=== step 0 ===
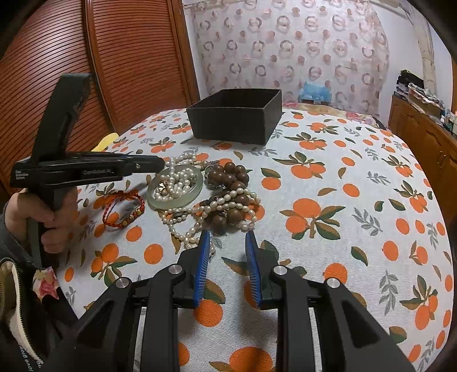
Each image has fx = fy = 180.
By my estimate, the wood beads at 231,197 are 150 millimeters from the camera.
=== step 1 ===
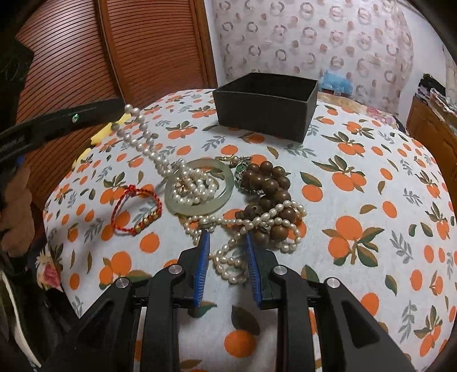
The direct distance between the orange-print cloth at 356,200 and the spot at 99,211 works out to 291 millimeters.
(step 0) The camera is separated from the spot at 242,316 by 99 millimeters.
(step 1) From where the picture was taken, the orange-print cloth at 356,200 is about 139 millimeters away.
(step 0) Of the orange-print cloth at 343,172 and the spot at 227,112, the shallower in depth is the orange-print cloth at 343,172.
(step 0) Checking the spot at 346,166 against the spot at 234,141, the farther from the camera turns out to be the spot at 234,141.
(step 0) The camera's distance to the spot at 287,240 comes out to 137 millimeters.
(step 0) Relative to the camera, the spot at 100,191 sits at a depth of 234 millimeters.
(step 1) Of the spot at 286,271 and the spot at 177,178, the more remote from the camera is the spot at 177,178.
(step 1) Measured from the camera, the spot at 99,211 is 177 millimeters away.
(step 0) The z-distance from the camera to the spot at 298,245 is 131 millimeters.
